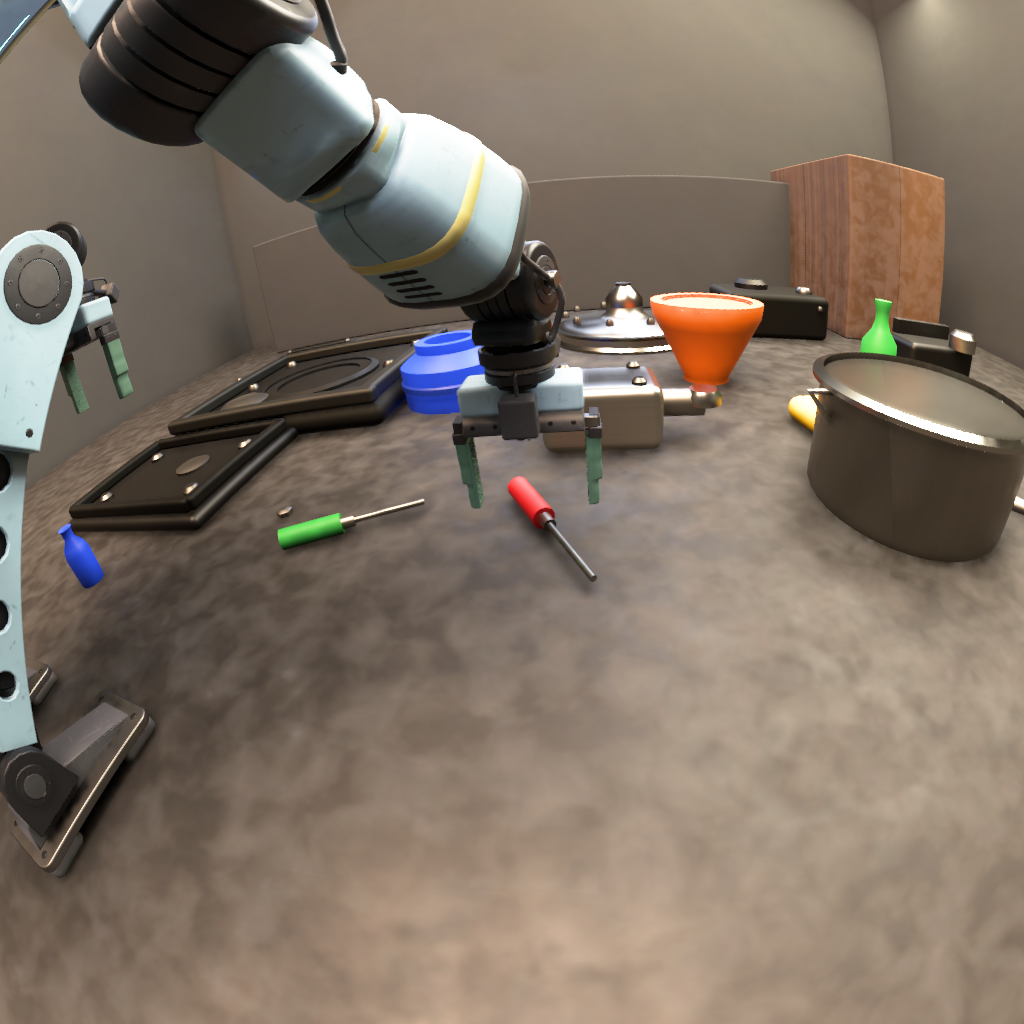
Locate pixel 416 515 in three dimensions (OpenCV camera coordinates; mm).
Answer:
(-123, 4, 613)

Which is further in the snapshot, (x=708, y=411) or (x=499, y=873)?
(x=708, y=411)

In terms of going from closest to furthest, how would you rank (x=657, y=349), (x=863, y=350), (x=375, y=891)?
(x=375, y=891) → (x=863, y=350) → (x=657, y=349)

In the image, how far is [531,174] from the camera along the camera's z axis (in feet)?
6.070

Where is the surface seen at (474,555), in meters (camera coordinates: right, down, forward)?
(-0.041, 0.048, 0.526)

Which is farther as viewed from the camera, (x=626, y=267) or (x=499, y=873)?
(x=626, y=267)

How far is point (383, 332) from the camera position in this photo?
1971mm

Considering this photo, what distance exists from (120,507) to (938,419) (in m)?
1.202

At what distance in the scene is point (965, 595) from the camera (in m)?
0.345

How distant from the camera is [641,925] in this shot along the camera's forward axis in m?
0.199

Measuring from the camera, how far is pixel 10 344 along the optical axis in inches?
7.91

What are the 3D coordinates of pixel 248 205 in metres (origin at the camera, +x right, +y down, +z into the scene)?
(-1.444, -1.679, 2.004)

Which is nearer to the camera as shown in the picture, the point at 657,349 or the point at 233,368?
the point at 657,349

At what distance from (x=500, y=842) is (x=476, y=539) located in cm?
34.5

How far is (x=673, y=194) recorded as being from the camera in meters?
1.505

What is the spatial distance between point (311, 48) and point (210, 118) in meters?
0.059

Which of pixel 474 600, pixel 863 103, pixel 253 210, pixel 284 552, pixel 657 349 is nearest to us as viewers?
pixel 474 600

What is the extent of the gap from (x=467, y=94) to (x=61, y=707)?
8.323 feet

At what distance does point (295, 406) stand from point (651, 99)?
207.4cm

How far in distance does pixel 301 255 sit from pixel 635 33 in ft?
6.120

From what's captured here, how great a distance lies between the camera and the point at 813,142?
150.6 cm

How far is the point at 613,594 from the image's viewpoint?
447 mm

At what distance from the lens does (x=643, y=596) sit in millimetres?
439
